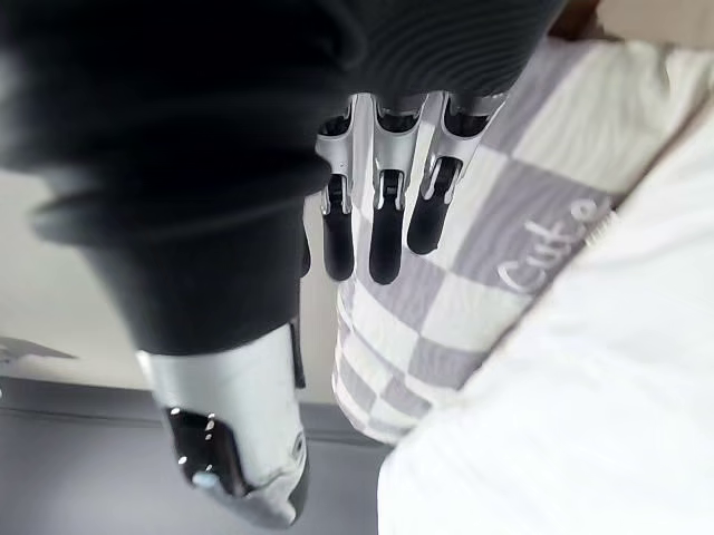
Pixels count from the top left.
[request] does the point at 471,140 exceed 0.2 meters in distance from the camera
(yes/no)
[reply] no
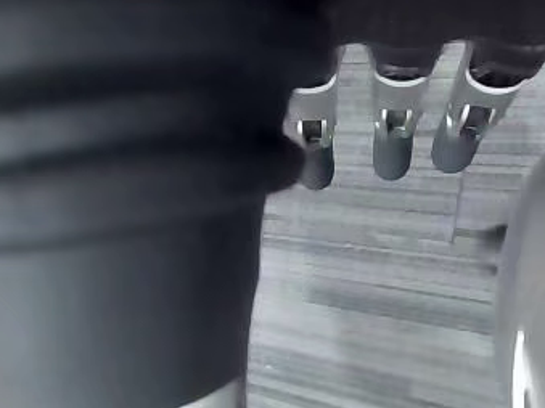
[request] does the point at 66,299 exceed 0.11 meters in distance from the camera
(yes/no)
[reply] no
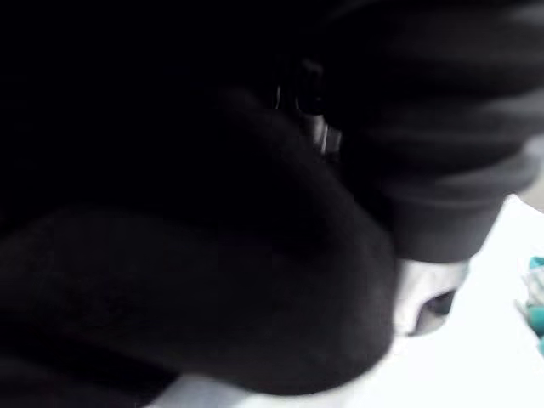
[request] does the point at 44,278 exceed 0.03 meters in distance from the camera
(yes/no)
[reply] yes
